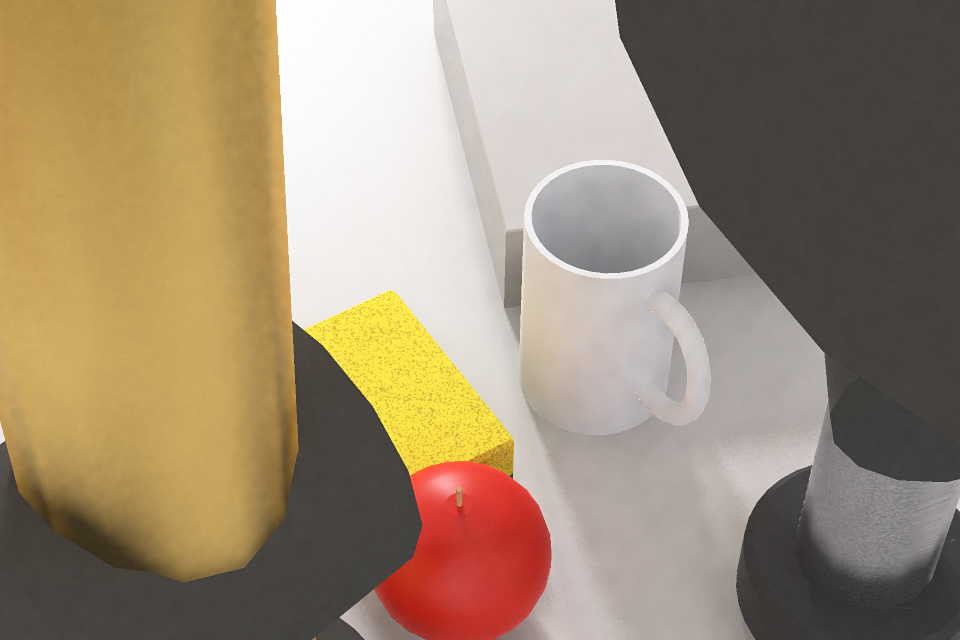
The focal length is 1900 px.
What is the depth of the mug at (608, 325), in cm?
86.6
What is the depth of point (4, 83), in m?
0.393
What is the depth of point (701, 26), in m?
0.225
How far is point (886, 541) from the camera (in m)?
0.715
